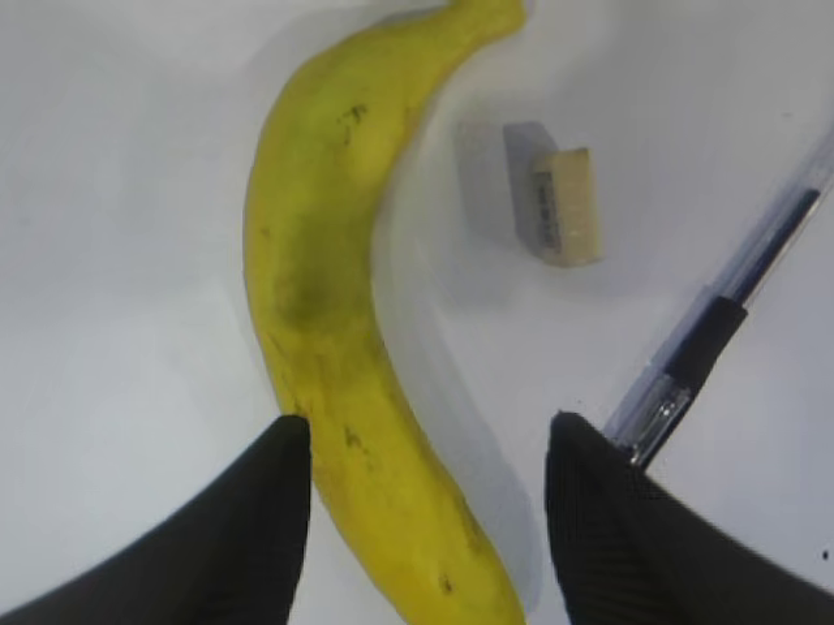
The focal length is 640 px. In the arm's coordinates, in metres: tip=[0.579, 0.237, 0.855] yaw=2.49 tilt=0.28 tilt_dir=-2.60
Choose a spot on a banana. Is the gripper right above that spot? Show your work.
Banana: at (345, 116)
Spot straight below the gripper: (406, 389)
Gap right in the picture ≈ -0.016 m
Gap up in the picture ≈ 0.070 m
Picture right, in the arm's axes = (cos(yaw), sin(yaw)) = (cos(2.49), sin(2.49)) = (-0.795, 0.606)
Picture up, in the arm's axes = (-sin(yaw), cos(yaw)) = (-0.606, -0.795)
Move = gap right × picture right + gap up × picture up = -0.016 × (-0.795, 0.606) + 0.070 × (-0.606, -0.795) = (-0.030, -0.065) m
New position = tip + move = (0.579, 0.237) + (-0.030, -0.065) = (0.549, 0.172) m
Distance to move = √((-0.030)² + (-0.065)²) = 0.072 m
Lined up (within 0.02 m)? 0.072 ≥ 0.02, so no
